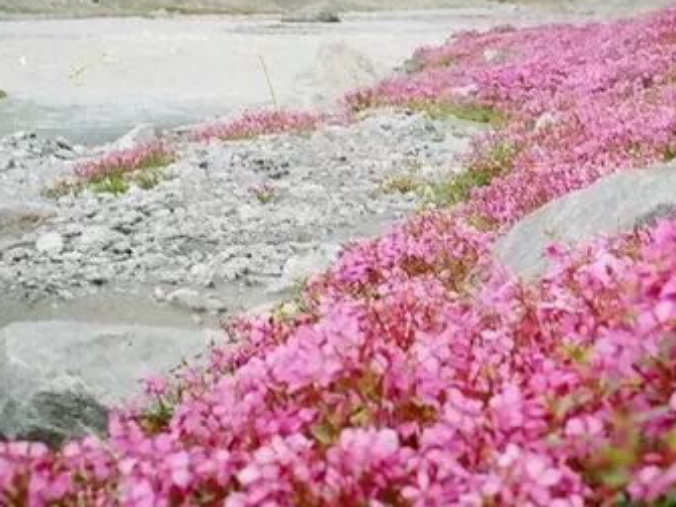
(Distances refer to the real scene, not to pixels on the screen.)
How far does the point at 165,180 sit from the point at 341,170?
9.69 ft

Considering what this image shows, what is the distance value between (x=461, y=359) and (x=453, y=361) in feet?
0.17

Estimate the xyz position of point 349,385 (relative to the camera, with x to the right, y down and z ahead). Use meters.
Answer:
(0.07, 0.59, 4.54)

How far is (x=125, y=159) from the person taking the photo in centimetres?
1911

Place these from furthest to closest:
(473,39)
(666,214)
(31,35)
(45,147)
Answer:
1. (31,35)
2. (473,39)
3. (45,147)
4. (666,214)

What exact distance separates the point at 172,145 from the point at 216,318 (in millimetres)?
10435

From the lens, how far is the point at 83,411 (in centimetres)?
732

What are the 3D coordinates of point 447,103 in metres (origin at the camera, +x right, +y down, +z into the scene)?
(2.63, -3.56, 22.89)

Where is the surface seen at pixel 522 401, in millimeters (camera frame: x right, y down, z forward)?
(728, 574, 3837)

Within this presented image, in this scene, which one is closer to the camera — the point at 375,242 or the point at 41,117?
the point at 375,242

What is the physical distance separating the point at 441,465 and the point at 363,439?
300 mm

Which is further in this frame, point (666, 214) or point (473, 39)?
point (473, 39)

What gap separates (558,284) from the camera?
492 cm

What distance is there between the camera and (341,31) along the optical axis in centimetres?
5760

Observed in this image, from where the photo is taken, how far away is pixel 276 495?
375cm

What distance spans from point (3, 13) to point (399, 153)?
157 ft

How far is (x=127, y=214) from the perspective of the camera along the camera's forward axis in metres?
15.0

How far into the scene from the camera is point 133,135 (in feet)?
75.6

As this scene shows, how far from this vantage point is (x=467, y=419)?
151 inches

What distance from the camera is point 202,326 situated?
10.5 metres

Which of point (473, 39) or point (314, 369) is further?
point (473, 39)

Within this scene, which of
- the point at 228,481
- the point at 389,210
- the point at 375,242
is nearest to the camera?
the point at 228,481

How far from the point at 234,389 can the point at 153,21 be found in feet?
190
